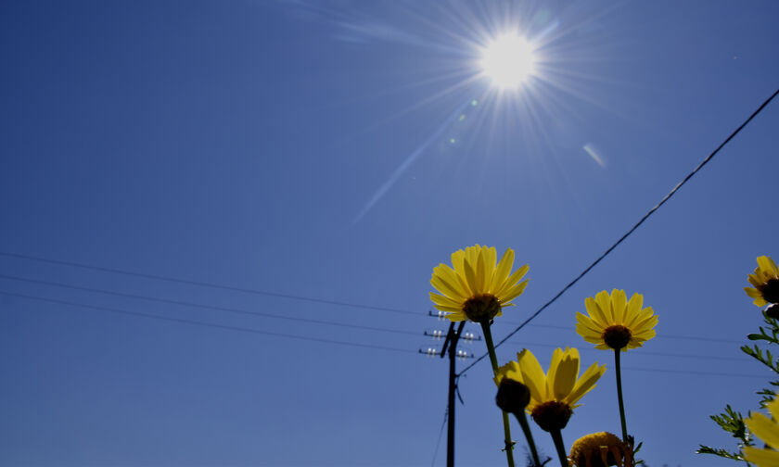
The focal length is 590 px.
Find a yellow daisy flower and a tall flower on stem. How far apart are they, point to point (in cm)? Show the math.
Yellow daisy flower: pixel (552, 384), depth ≈ 28.1 cm
Tall flower on stem: pixel (617, 330), depth ≈ 42.2 cm
Difference in the image plane ≈ 8.5 cm
Depth difference = 42.2 − 28.1 = 14.1 cm
Straight-line distance = √(difference in the image plane² + depth difference²) = √(8.5² + 14.1²) = 16.5 cm
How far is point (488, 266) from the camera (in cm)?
35.2
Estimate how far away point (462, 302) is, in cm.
34.9
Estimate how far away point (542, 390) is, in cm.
28.0
